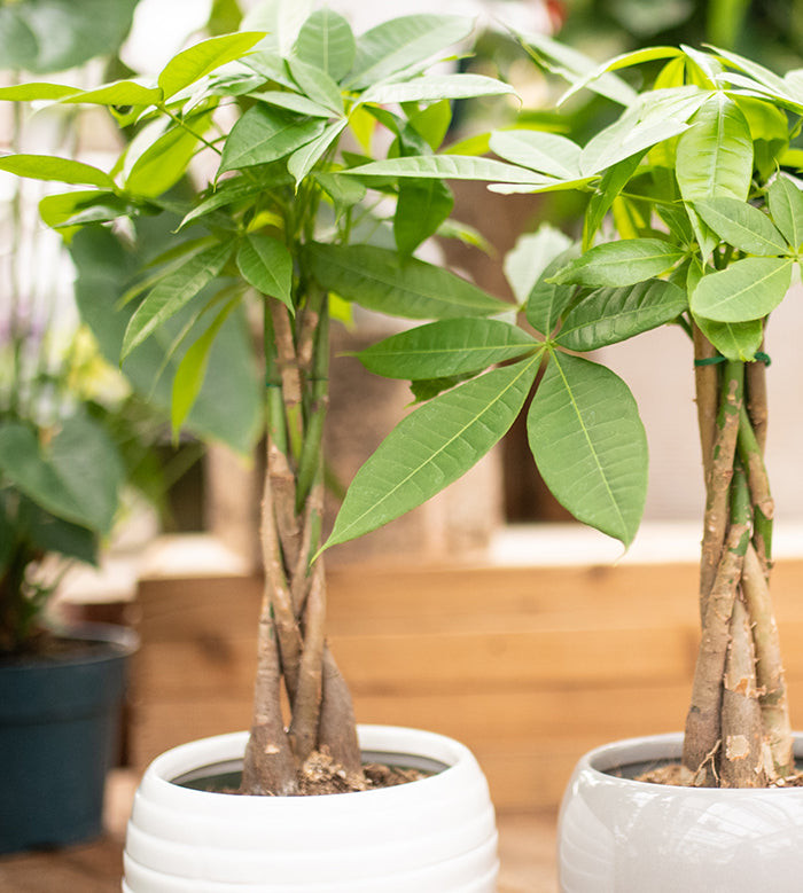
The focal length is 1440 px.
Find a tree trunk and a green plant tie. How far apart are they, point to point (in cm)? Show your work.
Tree trunk: pixel (293, 566), depth ≈ 69.6 cm
Green plant tie: pixel (724, 359), depth ≈ 65.7 cm
Gap in the image plane ≈ 22.2 cm
Depth gap = 69.6 - 65.7 = 3.9 cm
Total distance = sqrt(gap in the image plane^2 + depth gap^2) = sqrt(22.2^2 + 3.9^2) = 22.5 cm
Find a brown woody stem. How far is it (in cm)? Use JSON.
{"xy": [768, 666], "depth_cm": 66.3}
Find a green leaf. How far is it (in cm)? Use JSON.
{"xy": [109, 324], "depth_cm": 92.3}
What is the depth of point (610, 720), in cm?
106.0
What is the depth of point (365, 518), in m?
0.600
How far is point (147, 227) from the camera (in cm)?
99.9
